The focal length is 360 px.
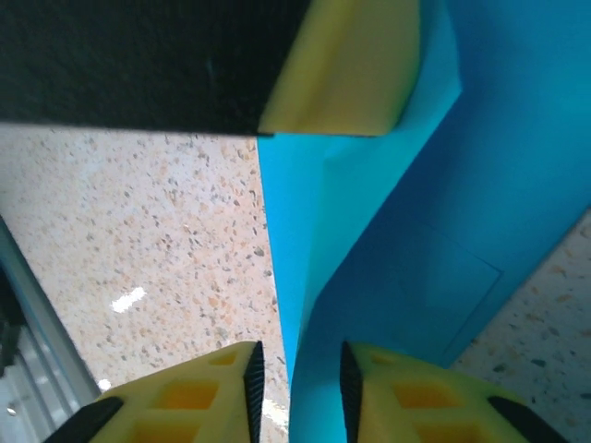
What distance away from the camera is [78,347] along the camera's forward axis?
0.714 ft

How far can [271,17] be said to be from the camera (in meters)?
0.038

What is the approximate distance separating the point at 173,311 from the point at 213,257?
3.8 cm

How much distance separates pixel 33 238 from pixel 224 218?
198 millimetres

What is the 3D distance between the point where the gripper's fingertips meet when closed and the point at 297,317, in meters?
0.026

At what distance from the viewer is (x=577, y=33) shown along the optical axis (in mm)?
74

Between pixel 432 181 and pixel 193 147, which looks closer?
pixel 432 181

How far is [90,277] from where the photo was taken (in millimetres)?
205

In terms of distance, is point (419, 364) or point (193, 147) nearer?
point (419, 364)

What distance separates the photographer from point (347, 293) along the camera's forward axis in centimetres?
10.7

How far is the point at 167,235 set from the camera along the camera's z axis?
0.526ft

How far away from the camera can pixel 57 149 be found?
0.226 m

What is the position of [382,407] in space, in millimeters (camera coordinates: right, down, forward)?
(14, 31, 60)

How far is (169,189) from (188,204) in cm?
1.5

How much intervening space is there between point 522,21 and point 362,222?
0.058 meters

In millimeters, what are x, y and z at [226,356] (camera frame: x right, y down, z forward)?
(-16, 30, 81)

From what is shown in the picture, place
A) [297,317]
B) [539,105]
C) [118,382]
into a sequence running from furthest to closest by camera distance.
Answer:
[118,382] > [297,317] > [539,105]

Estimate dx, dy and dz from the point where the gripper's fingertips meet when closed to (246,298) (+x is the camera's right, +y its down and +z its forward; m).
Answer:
(-0.020, -0.008, 0.041)

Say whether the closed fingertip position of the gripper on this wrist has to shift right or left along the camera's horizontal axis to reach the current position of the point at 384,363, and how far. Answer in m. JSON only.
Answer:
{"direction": "right", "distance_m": 0.017}

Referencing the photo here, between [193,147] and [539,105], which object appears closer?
[539,105]

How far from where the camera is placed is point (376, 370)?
73 mm

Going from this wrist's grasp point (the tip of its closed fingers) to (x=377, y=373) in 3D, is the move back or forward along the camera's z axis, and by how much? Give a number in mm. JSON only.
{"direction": "back", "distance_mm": 22}

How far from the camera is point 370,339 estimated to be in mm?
103

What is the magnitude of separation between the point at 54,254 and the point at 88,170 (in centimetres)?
7.2

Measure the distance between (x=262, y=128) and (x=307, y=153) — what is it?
7.3 centimetres

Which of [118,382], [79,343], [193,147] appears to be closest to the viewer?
[193,147]

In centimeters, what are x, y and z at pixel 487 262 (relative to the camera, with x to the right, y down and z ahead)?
(4.5, 0.9, 8.5)
